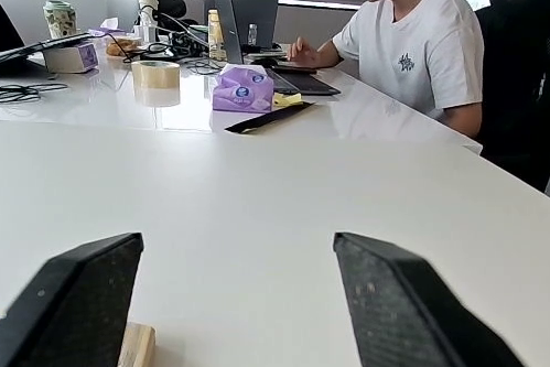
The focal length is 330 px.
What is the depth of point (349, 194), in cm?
35.2
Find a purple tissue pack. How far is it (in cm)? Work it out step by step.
Position in the image: (243, 89)
Endpoints: (216, 86), (274, 90)
Span in the image = √((274 − 216)² + (90 − 86)²) = 58 px
Real span ≈ 10.5 cm
Depth = focal length × real span / span in the image = 330 × 10.5 / 58 = 59.7 cm
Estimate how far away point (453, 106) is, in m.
0.812
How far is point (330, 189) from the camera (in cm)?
35.9
